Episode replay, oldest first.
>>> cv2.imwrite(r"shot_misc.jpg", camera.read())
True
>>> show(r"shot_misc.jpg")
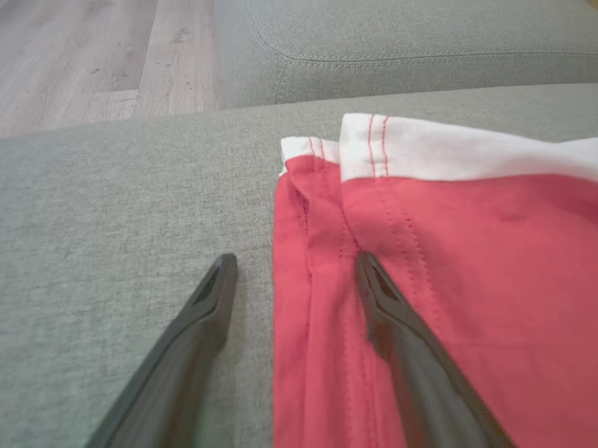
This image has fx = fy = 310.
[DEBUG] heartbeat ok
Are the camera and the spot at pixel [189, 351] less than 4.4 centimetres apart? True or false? false
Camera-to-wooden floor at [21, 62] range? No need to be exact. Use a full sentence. The camera sees the wooden floor at [21, 62] at a depth of 97 centimetres.
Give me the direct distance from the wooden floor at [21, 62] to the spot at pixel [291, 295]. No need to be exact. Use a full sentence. Measured point to point, the wooden floor at [21, 62] and the spot at pixel [291, 295] are 138 centimetres apart.
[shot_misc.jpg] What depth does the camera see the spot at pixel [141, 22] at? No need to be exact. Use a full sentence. The spot at pixel [141, 22] is at a depth of 118 centimetres.
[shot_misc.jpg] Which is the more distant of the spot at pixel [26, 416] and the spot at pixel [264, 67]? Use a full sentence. From the camera's viewpoint, the farther of the spot at pixel [26, 416] and the spot at pixel [264, 67] is the spot at pixel [264, 67].
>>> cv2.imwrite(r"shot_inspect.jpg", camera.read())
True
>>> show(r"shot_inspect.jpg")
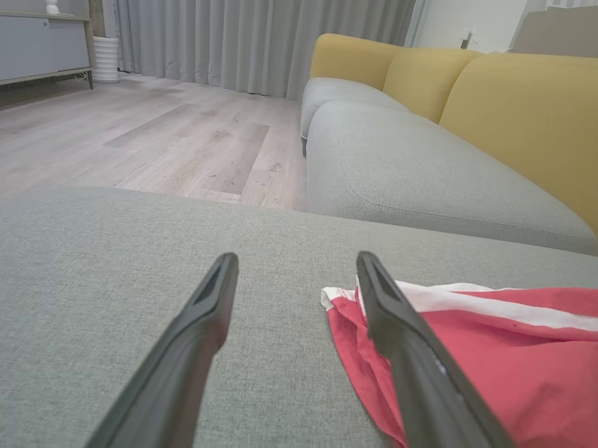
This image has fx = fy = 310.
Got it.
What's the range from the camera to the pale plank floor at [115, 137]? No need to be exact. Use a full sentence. Looking through the camera, the pale plank floor at [115, 137] is about 156 centimetres away.
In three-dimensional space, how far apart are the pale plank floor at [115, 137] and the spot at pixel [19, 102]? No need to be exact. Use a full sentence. The actual distance between the pale plank floor at [115, 137] and the spot at pixel [19, 102] is close to 88 centimetres.
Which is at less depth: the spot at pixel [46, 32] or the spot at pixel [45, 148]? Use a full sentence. In the comparison between the spot at pixel [46, 32] and the spot at pixel [45, 148], the closer to the camera is the spot at pixel [45, 148].
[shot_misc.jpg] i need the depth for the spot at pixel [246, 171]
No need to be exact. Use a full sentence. Relative to the camera, the spot at pixel [246, 171] sits at a depth of 13 centimetres.
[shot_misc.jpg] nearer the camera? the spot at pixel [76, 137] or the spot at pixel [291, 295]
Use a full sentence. Of the spot at pixel [76, 137] and the spot at pixel [291, 295], the camera is closer to the spot at pixel [291, 295].
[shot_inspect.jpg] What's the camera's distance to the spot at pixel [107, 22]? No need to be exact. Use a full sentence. The distance from the camera to the spot at pixel [107, 22] comes out to 272 centimetres.
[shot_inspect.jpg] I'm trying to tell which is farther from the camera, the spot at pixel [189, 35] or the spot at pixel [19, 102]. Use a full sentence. Of the pair the spot at pixel [189, 35] and the spot at pixel [19, 102], the one farther out is the spot at pixel [189, 35].
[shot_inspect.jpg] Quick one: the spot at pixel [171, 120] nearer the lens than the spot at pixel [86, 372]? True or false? false
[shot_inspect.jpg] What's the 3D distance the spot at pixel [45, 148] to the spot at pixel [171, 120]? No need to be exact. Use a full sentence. The distance separating the spot at pixel [45, 148] and the spot at pixel [171, 120] is roughly 80 centimetres.
